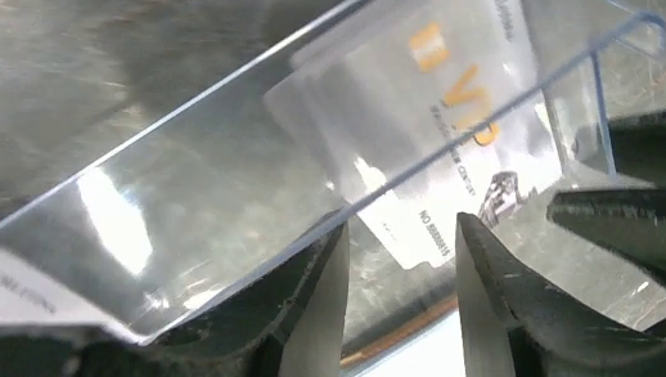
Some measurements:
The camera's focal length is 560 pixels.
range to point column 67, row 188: 15 centimetres
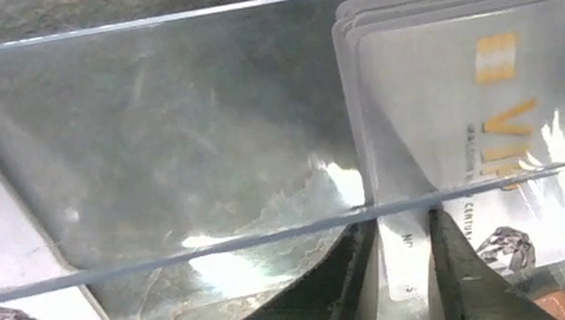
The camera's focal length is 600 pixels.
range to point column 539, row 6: 11 centimetres
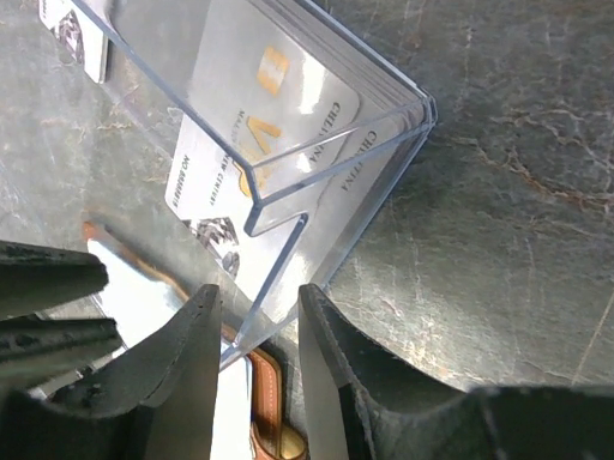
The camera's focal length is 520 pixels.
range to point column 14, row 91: 31 centimetres
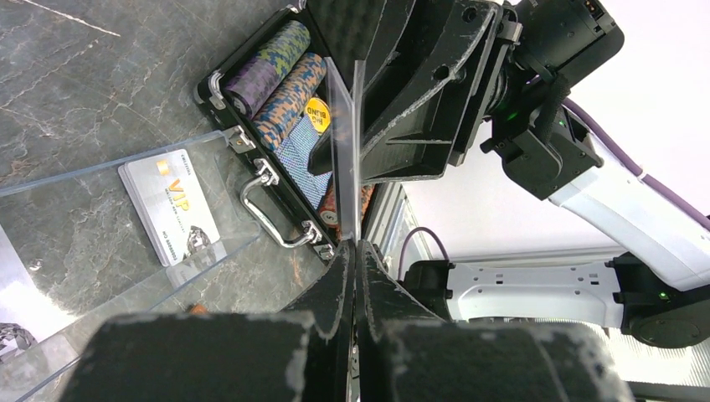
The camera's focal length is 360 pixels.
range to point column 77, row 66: 26 centimetres
